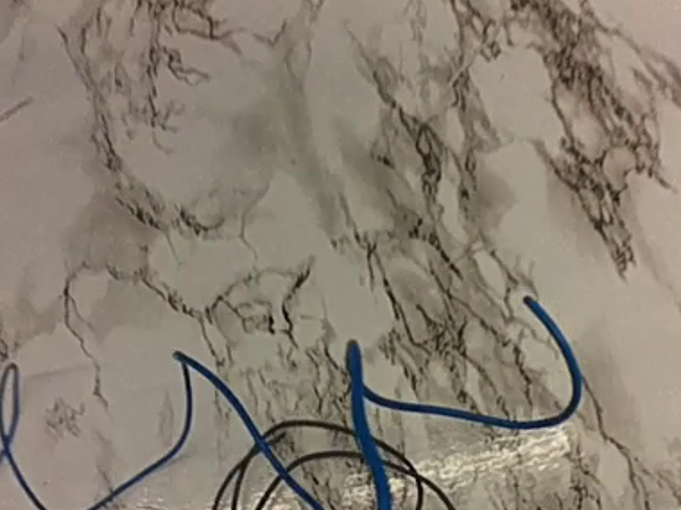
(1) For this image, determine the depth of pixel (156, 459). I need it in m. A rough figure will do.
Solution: Roughly 0.21 meters
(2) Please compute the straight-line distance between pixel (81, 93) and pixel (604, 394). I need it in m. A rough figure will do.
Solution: Roughly 0.27 meters
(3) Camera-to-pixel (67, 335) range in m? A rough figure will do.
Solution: Roughly 0.23 meters
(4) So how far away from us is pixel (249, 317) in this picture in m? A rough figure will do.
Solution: Roughly 0.23 meters
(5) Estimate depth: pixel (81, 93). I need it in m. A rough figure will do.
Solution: Roughly 0.27 meters
